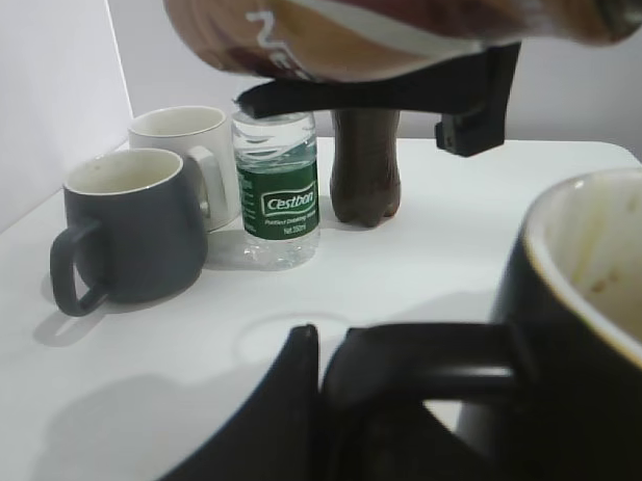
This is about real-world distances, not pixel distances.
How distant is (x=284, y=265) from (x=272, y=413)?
0.297 metres

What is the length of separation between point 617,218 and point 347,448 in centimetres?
7.8

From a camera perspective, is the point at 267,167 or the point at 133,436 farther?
the point at 267,167

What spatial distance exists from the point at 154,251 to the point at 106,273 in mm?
32

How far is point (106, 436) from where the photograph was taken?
25.9 cm

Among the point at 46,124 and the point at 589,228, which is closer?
the point at 589,228

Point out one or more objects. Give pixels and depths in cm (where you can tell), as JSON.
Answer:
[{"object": "dark grey mug", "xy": [126, 229], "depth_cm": 31.4}, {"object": "dark brown bottle", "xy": [365, 166], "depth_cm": 40.2}, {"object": "clear water bottle", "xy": [278, 193]}, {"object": "white mug", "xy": [216, 163], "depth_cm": 39.7}]

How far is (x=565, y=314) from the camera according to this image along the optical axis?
0.239 feet

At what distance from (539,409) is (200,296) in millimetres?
299

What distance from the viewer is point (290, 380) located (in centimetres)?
9.1

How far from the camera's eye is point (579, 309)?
0.071 m

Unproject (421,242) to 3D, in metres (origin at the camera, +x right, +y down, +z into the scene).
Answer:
(0.080, 0.002, 0.405)

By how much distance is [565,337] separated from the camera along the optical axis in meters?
0.073

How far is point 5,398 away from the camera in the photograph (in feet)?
0.929

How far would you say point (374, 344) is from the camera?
84 millimetres

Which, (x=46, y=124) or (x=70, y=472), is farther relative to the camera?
(x=46, y=124)

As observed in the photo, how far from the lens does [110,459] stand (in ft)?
0.814

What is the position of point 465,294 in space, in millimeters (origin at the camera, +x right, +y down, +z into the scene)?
(98, 36, 348)
